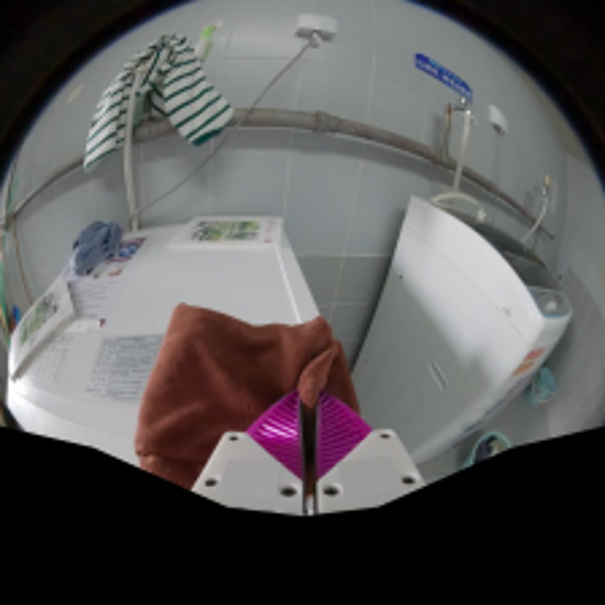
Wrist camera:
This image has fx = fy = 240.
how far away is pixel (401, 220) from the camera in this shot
27.0 inches, roughly.
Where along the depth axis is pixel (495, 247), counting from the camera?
About 12.9 inches from the camera.
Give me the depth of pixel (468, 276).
15.1 inches or so.
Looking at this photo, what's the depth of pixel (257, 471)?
Roughly 2.8 inches from the viewpoint.
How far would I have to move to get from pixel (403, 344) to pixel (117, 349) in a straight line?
roughly 25.5 inches
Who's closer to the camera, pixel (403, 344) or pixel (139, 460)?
Pixel (139, 460) is closer.
